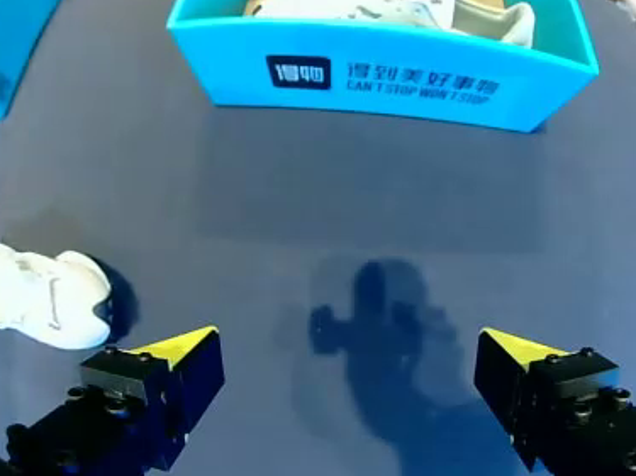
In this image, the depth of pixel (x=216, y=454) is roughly 32.3 centimetres.
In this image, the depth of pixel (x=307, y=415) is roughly 32.6 centimetres.
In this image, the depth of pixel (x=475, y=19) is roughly 27.7 centimetres.
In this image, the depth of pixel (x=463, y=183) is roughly 34.8 centimetres.
